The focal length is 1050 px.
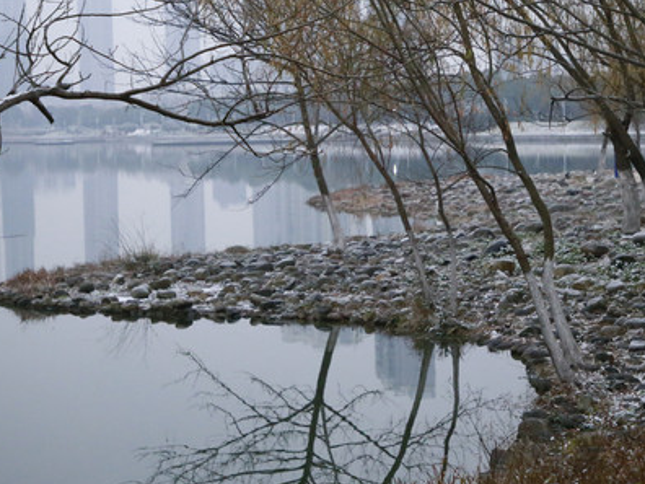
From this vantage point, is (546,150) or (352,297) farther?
(546,150)

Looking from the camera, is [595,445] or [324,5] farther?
[324,5]

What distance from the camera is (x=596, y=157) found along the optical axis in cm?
4657

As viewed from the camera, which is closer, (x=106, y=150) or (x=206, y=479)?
(x=206, y=479)

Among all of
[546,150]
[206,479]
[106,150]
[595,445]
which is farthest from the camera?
[106,150]

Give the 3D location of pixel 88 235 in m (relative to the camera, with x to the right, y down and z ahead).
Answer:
(-5.48, -0.15, 24.91)

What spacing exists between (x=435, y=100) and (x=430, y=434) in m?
2.93

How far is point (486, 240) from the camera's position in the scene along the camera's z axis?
56.0 feet

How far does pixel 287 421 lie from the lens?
391 inches

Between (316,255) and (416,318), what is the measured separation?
17.1 feet

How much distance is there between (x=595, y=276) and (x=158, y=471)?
6.53m

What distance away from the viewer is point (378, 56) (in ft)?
34.6

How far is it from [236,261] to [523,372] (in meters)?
7.69

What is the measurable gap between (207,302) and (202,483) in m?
6.31

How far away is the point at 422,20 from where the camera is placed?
10995mm

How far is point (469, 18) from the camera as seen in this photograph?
28.9 ft

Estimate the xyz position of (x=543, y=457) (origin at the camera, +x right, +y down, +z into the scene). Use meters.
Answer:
(1.38, 1.35, 6.48)

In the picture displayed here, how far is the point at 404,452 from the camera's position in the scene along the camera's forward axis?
347 inches

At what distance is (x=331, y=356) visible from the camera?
12.0 meters

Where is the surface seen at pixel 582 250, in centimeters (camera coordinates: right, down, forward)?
(358, 11, 1428)

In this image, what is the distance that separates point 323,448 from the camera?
29.7 ft

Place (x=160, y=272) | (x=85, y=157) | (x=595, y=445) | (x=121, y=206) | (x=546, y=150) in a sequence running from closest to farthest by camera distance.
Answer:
(x=595, y=445), (x=160, y=272), (x=121, y=206), (x=546, y=150), (x=85, y=157)

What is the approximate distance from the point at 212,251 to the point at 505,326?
8.63m
